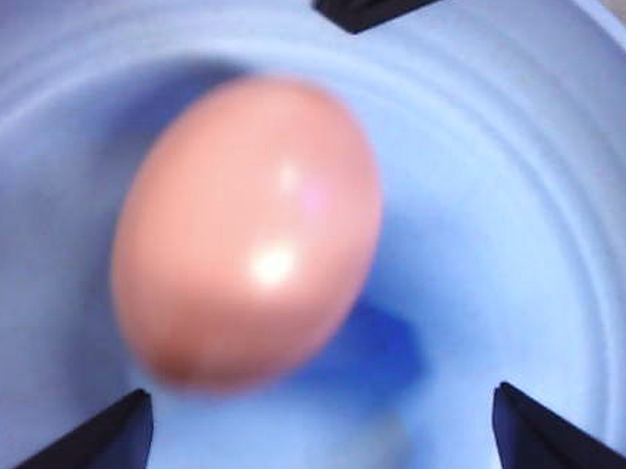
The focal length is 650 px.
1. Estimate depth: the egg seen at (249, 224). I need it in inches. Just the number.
5.5
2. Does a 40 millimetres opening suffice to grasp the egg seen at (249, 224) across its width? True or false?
false
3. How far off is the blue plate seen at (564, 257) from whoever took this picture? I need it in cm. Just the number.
16.7
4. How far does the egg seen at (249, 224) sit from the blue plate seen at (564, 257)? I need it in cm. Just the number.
8.3
